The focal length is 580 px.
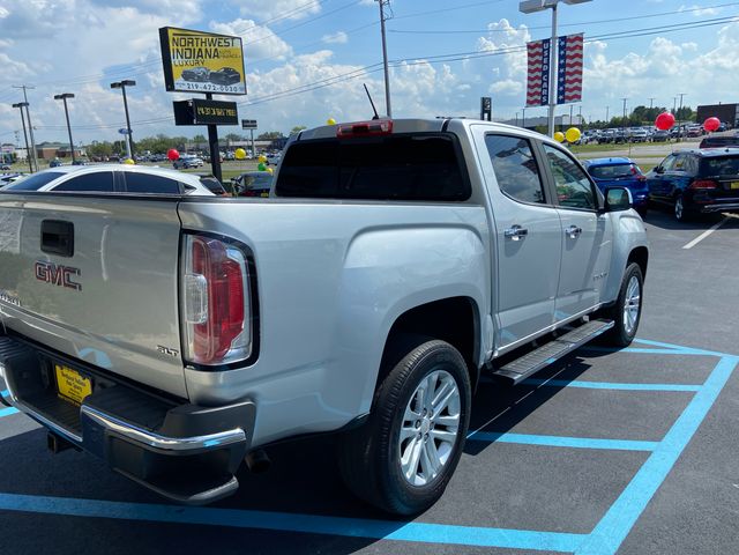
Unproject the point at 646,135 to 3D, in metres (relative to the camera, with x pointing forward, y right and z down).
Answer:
(76.44, 36.76, -18.80)

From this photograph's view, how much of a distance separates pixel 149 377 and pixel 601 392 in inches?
144

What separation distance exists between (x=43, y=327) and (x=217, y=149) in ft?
71.2

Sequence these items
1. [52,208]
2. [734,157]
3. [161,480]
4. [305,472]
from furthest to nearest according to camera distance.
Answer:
[734,157] > [305,472] > [52,208] > [161,480]

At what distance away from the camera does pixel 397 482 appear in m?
2.82

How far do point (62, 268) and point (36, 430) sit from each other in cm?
217

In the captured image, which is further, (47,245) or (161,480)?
(47,245)

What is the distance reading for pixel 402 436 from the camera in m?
2.86

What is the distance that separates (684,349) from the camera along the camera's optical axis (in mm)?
5676

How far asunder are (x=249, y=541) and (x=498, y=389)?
2.59 metres

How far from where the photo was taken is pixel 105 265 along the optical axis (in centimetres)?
237

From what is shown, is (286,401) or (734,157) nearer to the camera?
(286,401)

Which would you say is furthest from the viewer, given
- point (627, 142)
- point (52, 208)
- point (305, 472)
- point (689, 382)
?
point (627, 142)

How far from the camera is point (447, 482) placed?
3221mm

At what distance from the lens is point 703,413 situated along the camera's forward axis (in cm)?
420

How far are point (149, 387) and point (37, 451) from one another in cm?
212

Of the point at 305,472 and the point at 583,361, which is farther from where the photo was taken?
the point at 583,361

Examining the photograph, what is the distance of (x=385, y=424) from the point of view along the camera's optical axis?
2682 mm

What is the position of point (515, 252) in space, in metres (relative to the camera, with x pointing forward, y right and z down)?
(3.61, 0.92, -0.16)

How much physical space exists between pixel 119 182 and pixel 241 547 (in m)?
8.85

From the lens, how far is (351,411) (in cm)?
253

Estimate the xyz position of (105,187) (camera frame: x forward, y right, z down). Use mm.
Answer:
(10039, -4606, -1562)

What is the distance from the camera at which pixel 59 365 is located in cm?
281
